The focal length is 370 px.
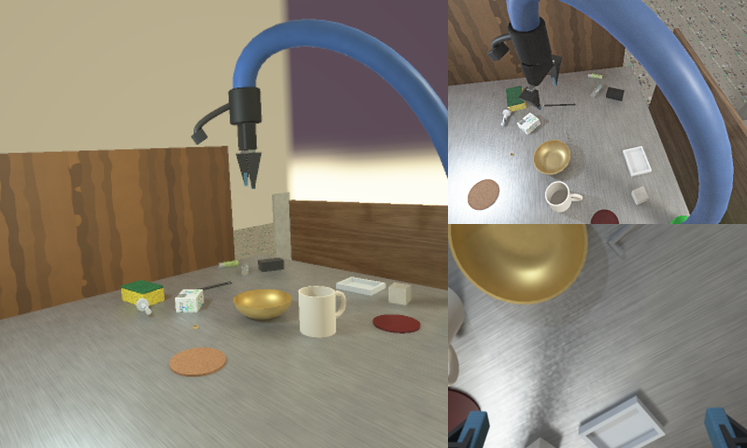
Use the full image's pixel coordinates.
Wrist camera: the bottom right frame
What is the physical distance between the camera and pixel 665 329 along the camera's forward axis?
43.7cm

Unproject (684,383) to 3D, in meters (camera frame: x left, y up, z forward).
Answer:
(-0.111, -0.061, 0.478)

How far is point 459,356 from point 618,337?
190 mm

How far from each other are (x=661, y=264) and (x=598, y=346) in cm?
12.1

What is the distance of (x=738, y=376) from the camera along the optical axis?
47.6 centimetres

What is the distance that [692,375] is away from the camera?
47.2 centimetres

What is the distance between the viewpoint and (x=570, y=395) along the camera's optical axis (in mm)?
481

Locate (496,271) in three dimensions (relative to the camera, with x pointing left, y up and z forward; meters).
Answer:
(0.102, 0.065, 0.380)

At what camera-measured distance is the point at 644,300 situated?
41.7 cm

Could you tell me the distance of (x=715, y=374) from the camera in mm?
473

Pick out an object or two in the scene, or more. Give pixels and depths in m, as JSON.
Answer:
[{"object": "tray", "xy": [621, 430], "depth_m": 0.512}, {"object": "hex key", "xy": [624, 232], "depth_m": 0.371}, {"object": "bowl", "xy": [517, 235], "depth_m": 0.372}]

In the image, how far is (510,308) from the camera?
1.365ft

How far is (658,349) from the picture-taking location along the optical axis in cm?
45.1
